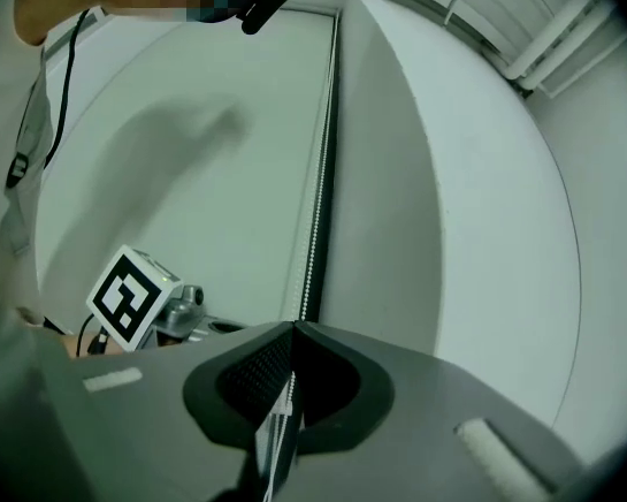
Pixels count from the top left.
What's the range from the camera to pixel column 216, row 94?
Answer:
Looks like 29.3 cm.
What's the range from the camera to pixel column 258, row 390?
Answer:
Looks like 7.3 cm.
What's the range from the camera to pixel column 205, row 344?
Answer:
Looks like 6.8 cm.
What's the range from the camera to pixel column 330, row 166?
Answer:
Looks like 32.2 cm.
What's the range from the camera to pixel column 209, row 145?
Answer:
Looks like 27.5 cm.
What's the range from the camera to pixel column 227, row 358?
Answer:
Looks like 6.1 cm.
